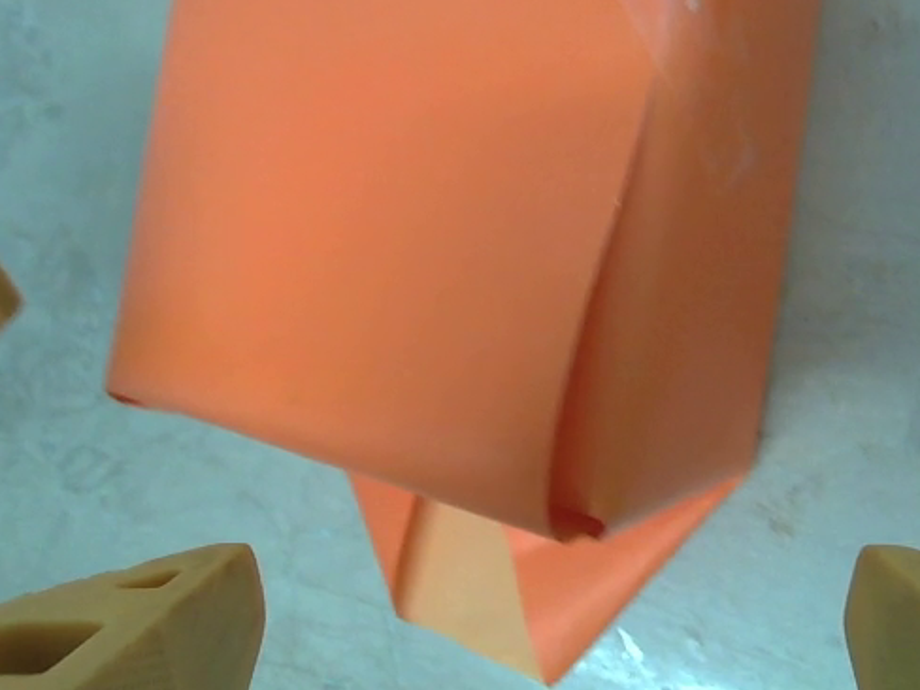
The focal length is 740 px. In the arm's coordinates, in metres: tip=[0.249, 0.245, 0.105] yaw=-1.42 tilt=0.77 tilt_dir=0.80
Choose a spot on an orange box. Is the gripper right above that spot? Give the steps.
Orange box: at (481, 119)
Going straight down, the gripper lands at: (762, 499)
Gap right in the picture ≈ -0.026 m
Gap up in the picture ≈ 0.072 m
Picture right, in the arm's axes = (cos(yaw), sin(yaw)) = (cos(-1.42), sin(-1.42)) = (0.150, -0.989)
Picture up, in the arm's axes = (-sin(yaw), cos(yaw)) = (0.989, 0.150)
Move = gap right * picture right + gap up * picture up = -0.026 * (0.150, -0.989) + 0.072 * (0.989, 0.150) = (0.067, 0.037) m
New position = tip + move = (0.249, 0.245) + (0.067, 0.037) = (0.316, 0.282) m
Distance to move = sqrt(0.067^2 + 0.037^2) = 0.077 m
Lined up (within 0.02 m)? 0.077 >= 0.02, so no
